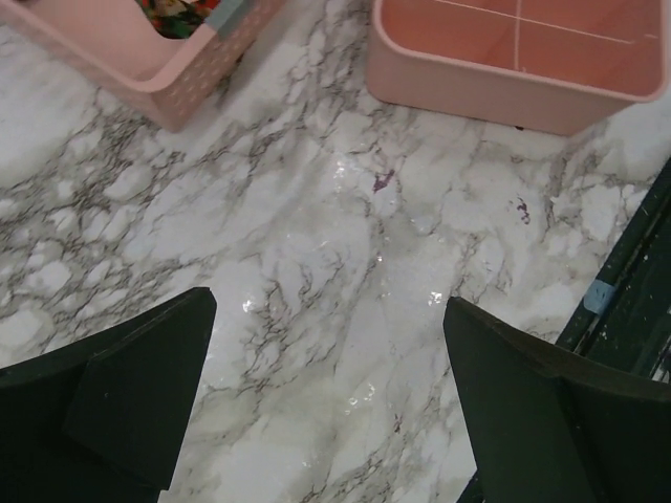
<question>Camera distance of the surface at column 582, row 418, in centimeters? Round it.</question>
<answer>6</answer>
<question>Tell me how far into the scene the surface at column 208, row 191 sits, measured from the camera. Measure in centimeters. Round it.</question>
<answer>34</answer>
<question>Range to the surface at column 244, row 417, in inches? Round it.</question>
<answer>12</answer>
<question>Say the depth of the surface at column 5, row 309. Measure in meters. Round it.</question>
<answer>0.30</answer>
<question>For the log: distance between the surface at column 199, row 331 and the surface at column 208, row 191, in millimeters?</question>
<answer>221</answer>
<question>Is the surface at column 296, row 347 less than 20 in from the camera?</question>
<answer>yes</answer>
